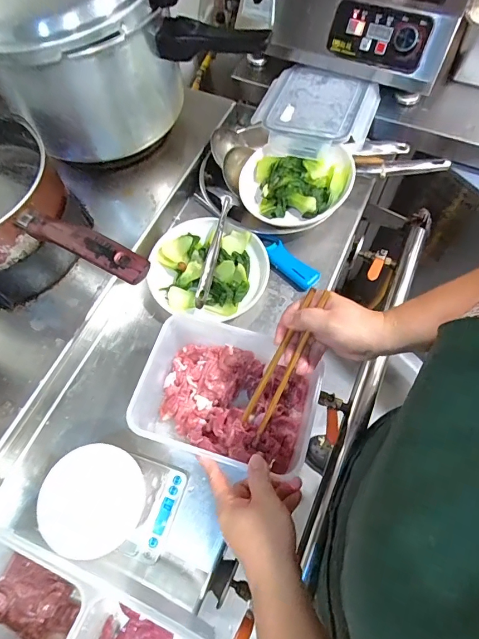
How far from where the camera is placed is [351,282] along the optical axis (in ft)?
4.32

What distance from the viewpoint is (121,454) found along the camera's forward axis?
0.45m

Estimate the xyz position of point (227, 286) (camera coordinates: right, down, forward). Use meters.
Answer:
(-0.018, -0.049, 0.591)

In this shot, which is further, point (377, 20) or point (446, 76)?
point (446, 76)

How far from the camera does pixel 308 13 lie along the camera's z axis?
0.66 m

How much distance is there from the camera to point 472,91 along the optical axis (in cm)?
71.0

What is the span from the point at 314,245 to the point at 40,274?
433mm

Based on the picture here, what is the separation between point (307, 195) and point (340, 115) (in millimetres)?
162

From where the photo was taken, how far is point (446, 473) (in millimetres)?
191

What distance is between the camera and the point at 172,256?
2.013ft

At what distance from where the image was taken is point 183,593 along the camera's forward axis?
1.523 ft

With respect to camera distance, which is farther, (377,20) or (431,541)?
(377,20)

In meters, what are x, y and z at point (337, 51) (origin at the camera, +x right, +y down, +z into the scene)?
(0.169, -0.464, 0.674)

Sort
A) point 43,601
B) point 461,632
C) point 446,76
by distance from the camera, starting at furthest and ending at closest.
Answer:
point 446,76, point 43,601, point 461,632

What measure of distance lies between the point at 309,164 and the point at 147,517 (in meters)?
0.57

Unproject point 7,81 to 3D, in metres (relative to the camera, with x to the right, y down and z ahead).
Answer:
(-0.307, -0.315, 0.516)

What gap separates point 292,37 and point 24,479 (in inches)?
31.99

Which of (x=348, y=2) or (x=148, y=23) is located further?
(x=348, y=2)

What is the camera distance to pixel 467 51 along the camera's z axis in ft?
2.19

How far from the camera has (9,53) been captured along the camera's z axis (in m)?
0.45

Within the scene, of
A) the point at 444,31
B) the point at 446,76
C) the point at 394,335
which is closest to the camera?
the point at 394,335

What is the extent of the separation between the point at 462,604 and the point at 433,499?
4.4 cm

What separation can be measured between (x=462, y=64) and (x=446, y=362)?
71.9cm
